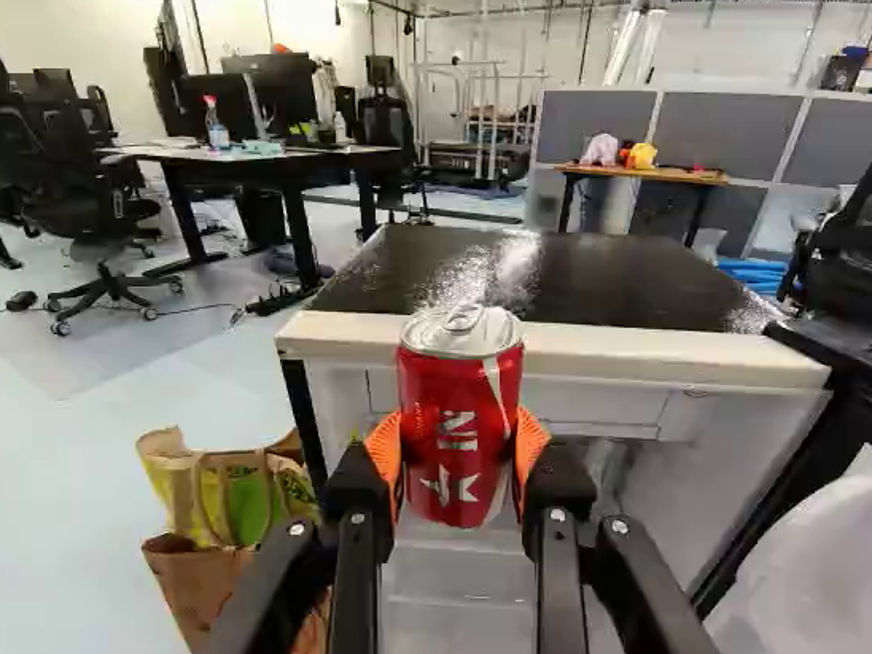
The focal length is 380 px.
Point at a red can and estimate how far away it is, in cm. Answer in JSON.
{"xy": [462, 354], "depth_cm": 16.1}
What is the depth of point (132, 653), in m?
0.781
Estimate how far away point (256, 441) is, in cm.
131.1
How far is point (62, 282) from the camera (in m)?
2.360
